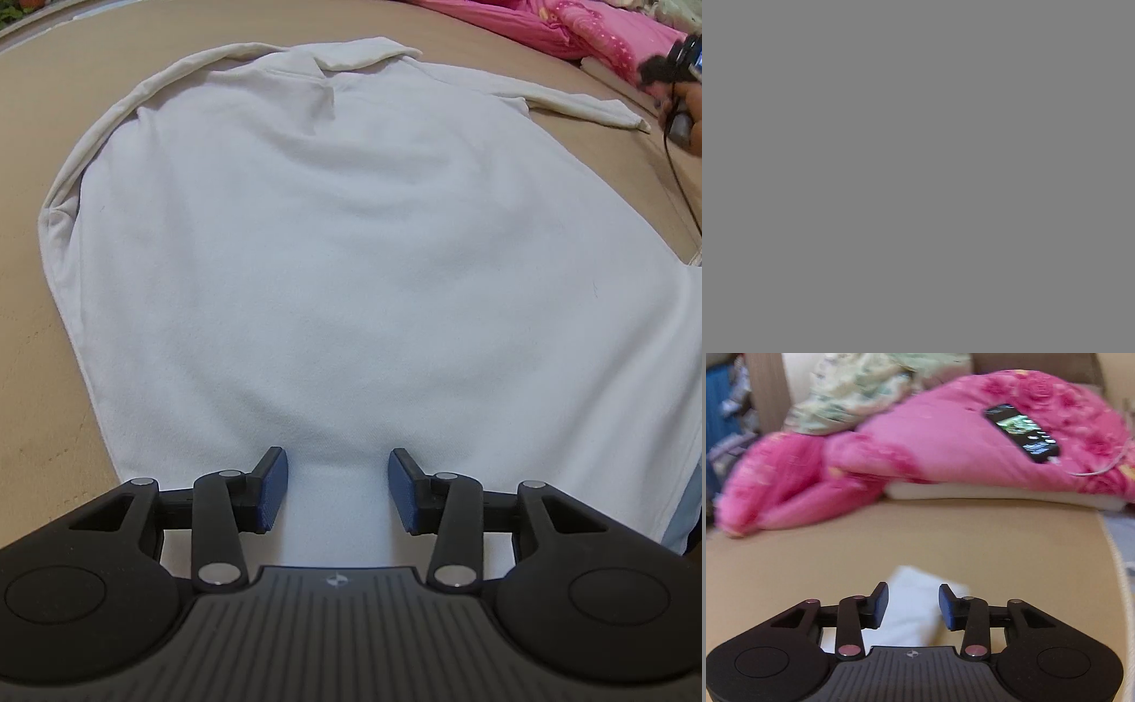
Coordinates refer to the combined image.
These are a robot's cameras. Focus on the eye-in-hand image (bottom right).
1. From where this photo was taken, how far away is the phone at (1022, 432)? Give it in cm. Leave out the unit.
33.9
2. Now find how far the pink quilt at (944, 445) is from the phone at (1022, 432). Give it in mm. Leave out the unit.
153
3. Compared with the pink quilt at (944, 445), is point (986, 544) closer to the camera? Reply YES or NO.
YES
